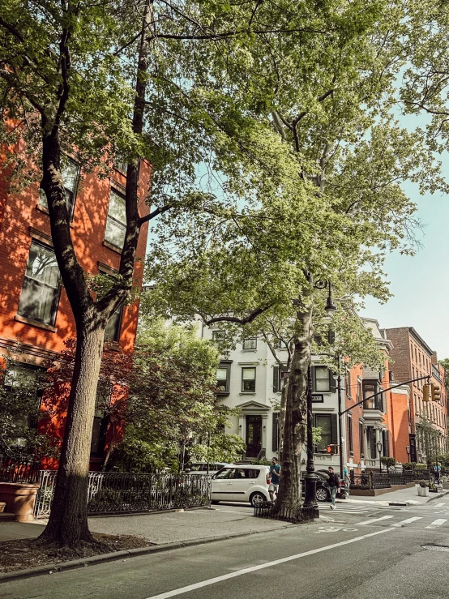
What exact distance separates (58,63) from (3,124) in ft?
9.42

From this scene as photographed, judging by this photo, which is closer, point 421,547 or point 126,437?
point 421,547

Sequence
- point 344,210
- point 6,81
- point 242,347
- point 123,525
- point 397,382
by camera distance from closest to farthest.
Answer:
point 6,81 → point 123,525 → point 344,210 → point 242,347 → point 397,382

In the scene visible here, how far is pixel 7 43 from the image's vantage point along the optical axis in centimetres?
861

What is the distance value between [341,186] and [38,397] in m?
13.6

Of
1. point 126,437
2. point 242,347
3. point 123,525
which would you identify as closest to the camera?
point 123,525

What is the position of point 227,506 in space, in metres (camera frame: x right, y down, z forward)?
(0.12, 8.38, 20.09)

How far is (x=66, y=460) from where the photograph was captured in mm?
8500

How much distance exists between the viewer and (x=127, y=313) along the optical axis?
19078 mm

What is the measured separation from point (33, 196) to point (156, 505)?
10.1 m

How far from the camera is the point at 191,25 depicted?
1198cm

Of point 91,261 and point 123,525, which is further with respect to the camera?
point 91,261

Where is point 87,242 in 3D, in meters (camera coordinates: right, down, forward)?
(-4.73, -1.97, 17.17)

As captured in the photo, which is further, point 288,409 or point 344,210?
point 344,210

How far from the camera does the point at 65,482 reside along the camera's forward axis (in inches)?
328

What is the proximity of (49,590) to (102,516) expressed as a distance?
23.5 ft

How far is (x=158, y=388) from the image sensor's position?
14750mm

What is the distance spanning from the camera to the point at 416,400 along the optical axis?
62562 mm

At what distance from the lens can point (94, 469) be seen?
642 inches

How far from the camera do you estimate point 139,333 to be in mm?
36250

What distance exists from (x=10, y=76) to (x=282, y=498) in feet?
43.5

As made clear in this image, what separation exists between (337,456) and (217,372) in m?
12.2

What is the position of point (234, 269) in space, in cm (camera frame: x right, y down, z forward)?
(24, -72, 1194)
